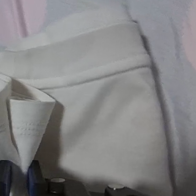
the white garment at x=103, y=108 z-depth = 15.9cm
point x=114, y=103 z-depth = 15.8cm
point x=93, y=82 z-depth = 15.9cm
